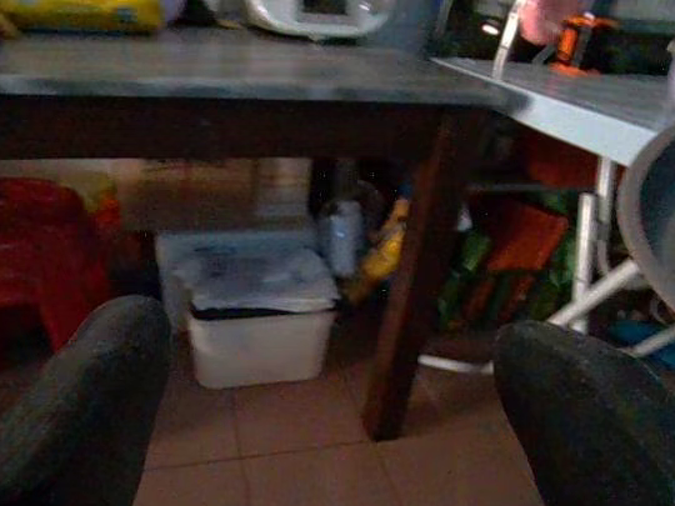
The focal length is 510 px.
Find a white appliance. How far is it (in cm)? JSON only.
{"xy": [318, 19], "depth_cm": 90.0}
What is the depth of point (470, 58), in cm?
108.8
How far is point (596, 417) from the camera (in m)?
0.07
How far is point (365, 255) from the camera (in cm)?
118.6
